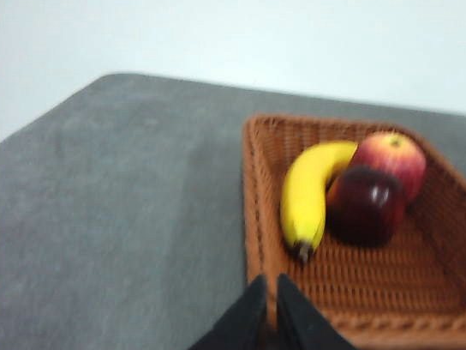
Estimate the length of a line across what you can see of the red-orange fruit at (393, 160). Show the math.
Actual size: about 6.6 cm
Edge pixels: (364, 140), (423, 182)
Size in the image = sqrt((423 - 364)^2 + (182 - 140)^2) = 72 px
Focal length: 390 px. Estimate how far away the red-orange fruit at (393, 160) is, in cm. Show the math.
Distance = focal length * actual size / size in the image = 390 * 6.6 / 72 = 35.8 cm
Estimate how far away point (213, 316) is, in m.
0.270
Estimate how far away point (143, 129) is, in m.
0.519
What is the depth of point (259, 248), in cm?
24.2
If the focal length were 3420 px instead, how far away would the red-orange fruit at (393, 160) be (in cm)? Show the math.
Distance = focal length * actual size / size in the image = 3420 * 6.6 / 72 = 313.5 cm
